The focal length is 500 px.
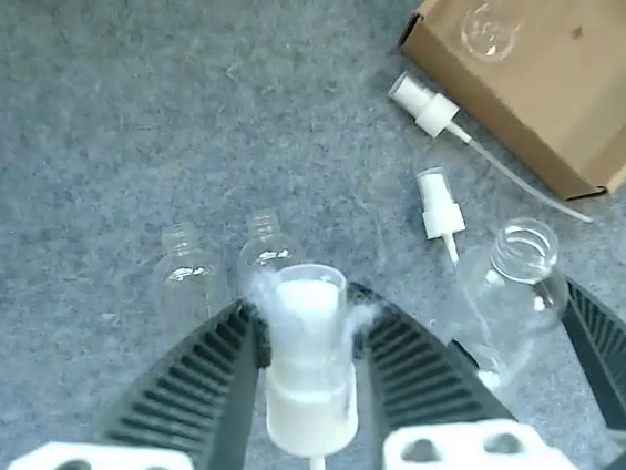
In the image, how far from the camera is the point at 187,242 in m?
0.297

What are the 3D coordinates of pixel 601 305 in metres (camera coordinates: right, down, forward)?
(0.112, 0.027, 0.197)

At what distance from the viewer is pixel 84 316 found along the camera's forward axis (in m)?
0.290

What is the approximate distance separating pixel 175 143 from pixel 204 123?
0.021m

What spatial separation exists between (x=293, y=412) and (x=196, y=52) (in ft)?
0.807

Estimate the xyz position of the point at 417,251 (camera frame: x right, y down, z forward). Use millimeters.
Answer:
(64, 10, 306)

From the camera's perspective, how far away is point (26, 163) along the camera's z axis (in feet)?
0.962

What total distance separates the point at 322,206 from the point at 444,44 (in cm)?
11.5

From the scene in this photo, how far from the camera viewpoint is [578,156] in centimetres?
31.1

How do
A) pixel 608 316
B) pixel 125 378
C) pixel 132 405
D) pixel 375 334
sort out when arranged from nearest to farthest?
pixel 132 405 → pixel 375 334 → pixel 608 316 → pixel 125 378

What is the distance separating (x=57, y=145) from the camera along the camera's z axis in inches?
11.61

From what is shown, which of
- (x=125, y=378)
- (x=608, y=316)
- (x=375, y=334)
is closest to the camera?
(x=375, y=334)

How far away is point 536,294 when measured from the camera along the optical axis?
0.195 metres

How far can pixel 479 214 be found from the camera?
310 millimetres

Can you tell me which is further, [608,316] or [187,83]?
[187,83]

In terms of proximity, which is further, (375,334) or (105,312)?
(105,312)

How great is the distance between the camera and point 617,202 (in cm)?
31.7

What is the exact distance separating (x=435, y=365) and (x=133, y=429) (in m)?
0.056

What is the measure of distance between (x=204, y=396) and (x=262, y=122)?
232 mm

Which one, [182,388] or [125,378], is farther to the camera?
[125,378]

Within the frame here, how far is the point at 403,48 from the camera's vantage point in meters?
0.309

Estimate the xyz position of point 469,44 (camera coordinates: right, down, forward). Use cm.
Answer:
(9.6, -11.7, 31.0)

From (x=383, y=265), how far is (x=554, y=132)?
134 mm
